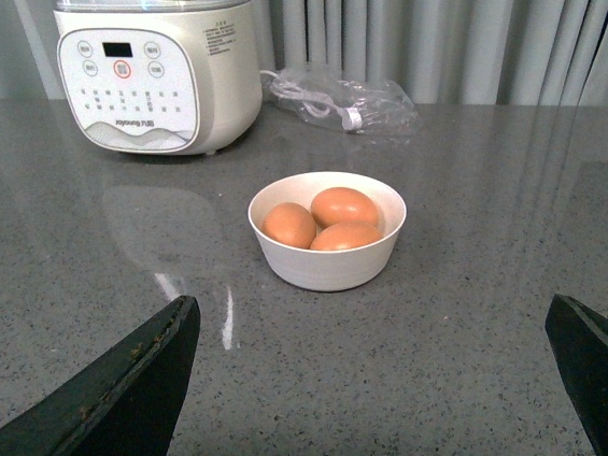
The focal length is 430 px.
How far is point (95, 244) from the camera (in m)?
0.363
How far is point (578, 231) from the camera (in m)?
0.376
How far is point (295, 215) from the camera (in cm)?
32.4
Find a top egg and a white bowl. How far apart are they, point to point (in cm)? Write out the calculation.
Top egg: at (335, 205), depth ≈ 34.4 cm
White bowl: at (311, 270), depth ≈ 29.0 cm
Offset in the image plane ≈ 4.7 cm
Depth offset = 34.4 - 29.0 = 5.4 cm
Straight-line distance = √(offset in the image plane² + depth offset²) = √(4.7² + 5.4²) = 7.2 cm
